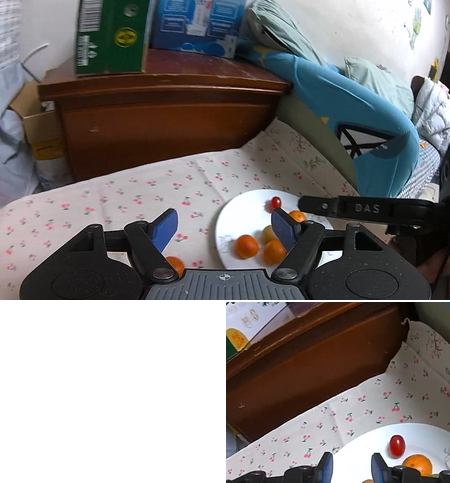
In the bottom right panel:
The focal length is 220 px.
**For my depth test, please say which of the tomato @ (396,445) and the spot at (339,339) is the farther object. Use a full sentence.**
Between the tomato @ (396,445) and the spot at (339,339), the more distant from the lens is the spot at (339,339).

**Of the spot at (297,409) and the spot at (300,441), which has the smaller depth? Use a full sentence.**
Between the spot at (297,409) and the spot at (300,441), the one closer to the camera is the spot at (300,441).

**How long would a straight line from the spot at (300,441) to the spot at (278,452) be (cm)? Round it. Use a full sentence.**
The spot at (278,452) lies at a distance from the spot at (300,441) of about 5 centimeters.

